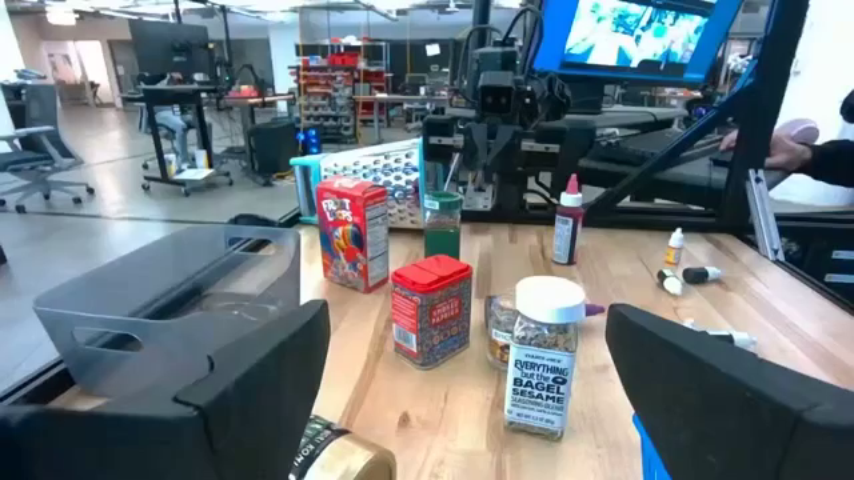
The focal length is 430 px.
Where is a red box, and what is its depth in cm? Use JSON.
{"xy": [351, 199], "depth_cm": 49.6}
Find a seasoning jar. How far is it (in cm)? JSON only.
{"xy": [550, 298], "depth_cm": 29.9}
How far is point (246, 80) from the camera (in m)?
3.877
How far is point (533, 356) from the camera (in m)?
0.309
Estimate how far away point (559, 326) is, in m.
0.302
